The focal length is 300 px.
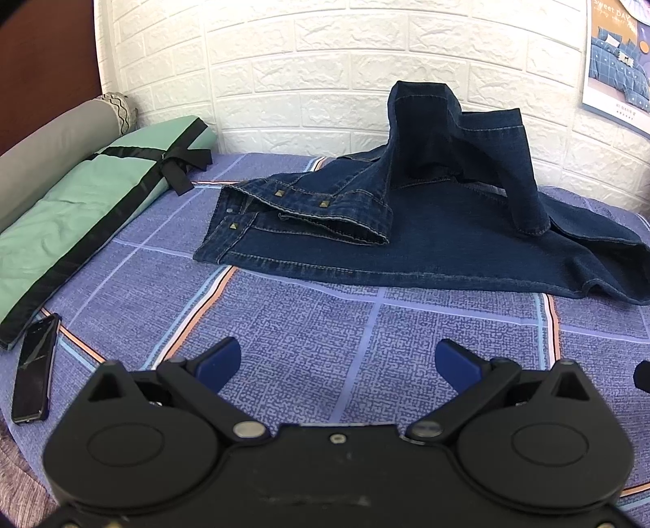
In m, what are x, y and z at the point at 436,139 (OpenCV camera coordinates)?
(0.154, -0.191, 0.408)

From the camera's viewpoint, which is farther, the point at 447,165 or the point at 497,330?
the point at 447,165

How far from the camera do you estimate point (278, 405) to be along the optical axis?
198 millimetres

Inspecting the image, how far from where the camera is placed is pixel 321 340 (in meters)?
0.241

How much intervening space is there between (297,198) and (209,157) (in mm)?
341

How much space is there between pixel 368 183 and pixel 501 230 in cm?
17.3

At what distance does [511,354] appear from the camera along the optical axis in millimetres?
211

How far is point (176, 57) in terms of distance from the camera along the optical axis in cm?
50.6

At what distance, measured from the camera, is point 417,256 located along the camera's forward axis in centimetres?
30.2

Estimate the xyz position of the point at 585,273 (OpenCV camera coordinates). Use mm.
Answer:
(272, 8, 241)

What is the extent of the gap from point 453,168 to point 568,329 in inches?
11.52

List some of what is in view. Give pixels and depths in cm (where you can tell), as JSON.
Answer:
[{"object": "dark denim jeans", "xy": [426, 228], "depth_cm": 33.5}, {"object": "poster", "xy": [617, 57]}, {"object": "bed", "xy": [308, 324], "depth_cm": 25.5}]

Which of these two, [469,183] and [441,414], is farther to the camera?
[469,183]

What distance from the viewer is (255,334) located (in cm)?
24.9

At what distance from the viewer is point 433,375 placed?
209 mm

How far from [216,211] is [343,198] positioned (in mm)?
183

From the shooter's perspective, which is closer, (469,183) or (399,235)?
(399,235)

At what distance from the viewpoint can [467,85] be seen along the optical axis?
1.371ft
